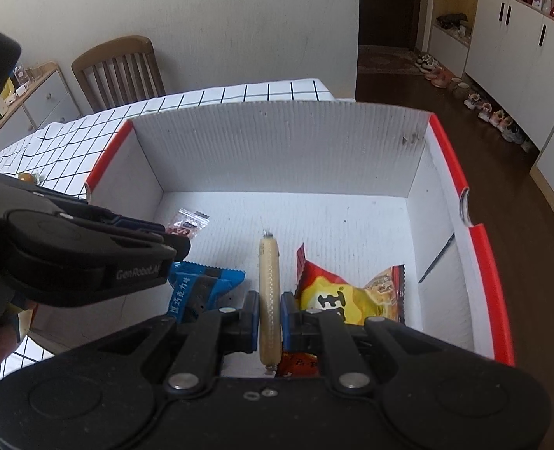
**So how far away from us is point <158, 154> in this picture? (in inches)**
approximately 10.6 in

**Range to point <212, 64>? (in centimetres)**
approximately 102.2 cm

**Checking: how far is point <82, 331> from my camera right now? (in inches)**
approximately 6.9 in

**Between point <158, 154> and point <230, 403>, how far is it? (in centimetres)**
approximately 26.9 cm

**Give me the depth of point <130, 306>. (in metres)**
approximately 0.237 m

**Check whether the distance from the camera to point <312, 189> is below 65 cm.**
yep

